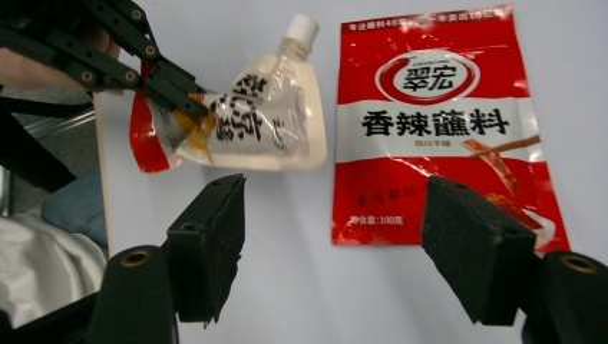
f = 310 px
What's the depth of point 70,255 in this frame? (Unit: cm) ~36.4 centimeters
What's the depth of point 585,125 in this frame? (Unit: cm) ~24.5 centimeters
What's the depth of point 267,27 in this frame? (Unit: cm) ~34.4 centimeters
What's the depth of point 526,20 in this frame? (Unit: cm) ~29.3 centimeters
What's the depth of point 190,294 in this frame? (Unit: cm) ~6.8 centimeters
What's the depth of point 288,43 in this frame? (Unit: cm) ~18.5 centimeters
